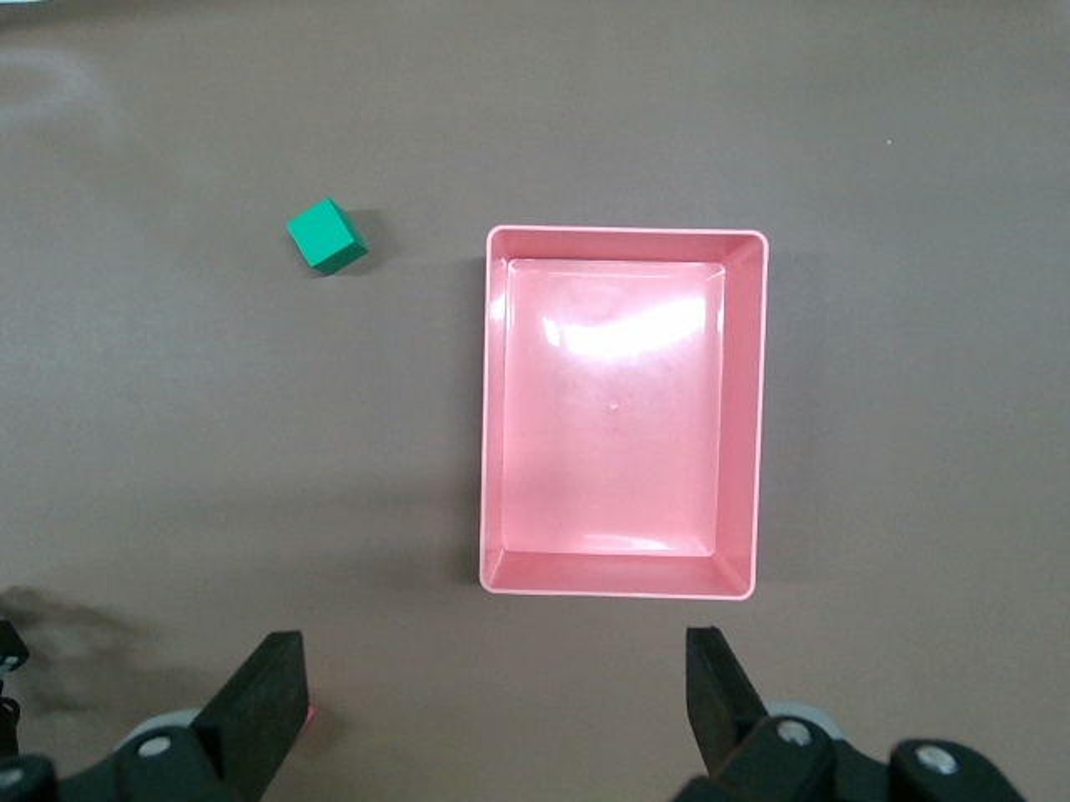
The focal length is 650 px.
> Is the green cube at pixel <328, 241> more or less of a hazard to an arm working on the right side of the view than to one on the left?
Less
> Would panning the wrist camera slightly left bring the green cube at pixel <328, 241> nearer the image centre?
Yes
